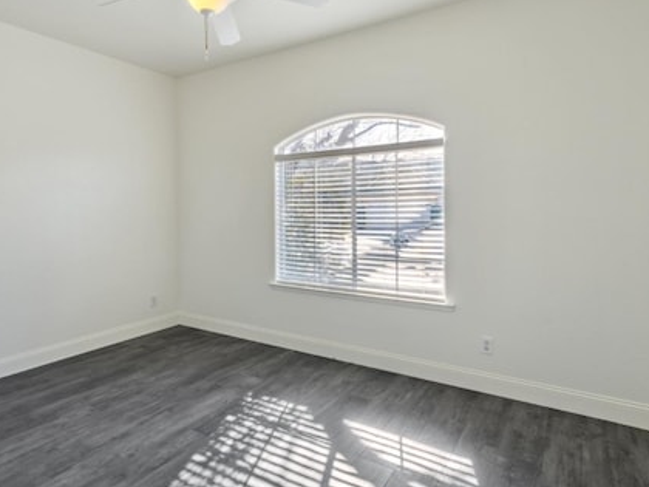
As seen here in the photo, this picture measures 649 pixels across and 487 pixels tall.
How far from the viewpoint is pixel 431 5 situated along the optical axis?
11.0 ft

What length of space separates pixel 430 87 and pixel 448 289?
157 centimetres

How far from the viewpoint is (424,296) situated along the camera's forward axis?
3704mm

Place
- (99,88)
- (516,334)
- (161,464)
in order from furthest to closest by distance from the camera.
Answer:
(99,88) → (516,334) → (161,464)

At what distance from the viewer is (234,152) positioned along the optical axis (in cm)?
456

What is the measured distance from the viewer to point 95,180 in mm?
4039

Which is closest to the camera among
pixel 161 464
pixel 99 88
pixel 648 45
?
pixel 161 464

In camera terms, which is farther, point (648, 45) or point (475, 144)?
point (475, 144)

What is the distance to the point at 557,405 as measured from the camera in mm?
3244

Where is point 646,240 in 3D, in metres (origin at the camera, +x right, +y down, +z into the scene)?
(1.89, -0.04, 2.96)

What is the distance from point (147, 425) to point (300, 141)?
2764 mm

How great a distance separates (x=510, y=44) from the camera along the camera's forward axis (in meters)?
3.21

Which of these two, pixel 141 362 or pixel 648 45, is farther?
pixel 141 362

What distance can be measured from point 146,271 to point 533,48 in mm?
4008

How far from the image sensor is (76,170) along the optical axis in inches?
152

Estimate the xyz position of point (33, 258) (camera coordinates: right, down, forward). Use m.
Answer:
(-2.52, 0.14, 3.55)

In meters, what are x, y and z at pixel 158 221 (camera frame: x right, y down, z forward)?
(-1.87, -0.25, 4.75)

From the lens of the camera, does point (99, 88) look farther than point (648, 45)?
Yes

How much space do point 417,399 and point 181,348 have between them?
222 centimetres

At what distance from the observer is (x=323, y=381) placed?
3.61 meters

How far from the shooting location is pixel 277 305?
4421mm

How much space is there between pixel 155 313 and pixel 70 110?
2.29 metres

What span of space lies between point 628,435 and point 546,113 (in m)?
2.01
